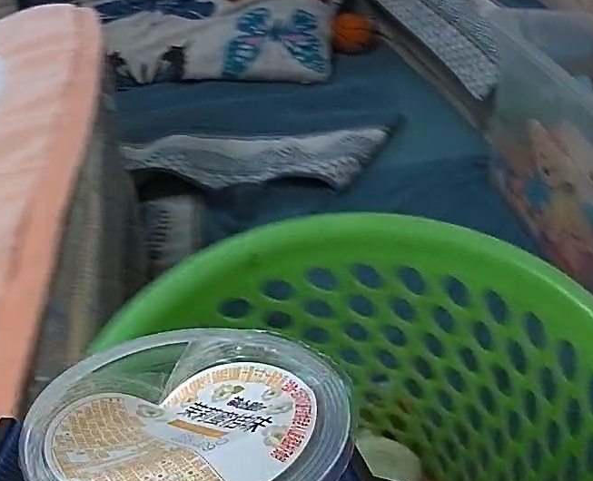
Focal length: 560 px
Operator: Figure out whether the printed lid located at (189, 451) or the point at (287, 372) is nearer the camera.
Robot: The printed lid located at (189, 451).
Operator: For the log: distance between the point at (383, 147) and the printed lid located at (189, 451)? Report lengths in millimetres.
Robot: About 797 mm.
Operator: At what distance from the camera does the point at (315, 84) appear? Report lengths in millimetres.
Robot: About 1014 mm.
